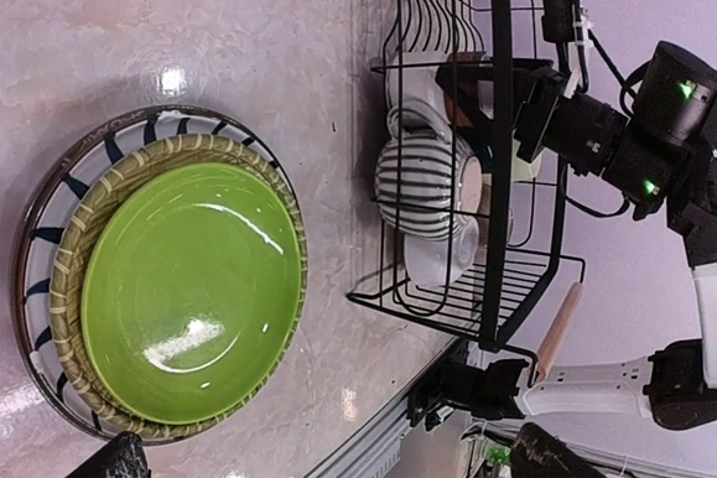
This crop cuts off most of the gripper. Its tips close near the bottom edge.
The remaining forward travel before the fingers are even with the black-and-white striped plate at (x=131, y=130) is 14.4 cm.
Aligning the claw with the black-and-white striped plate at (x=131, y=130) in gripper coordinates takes 9.7 cm left and 4.8 cm up.
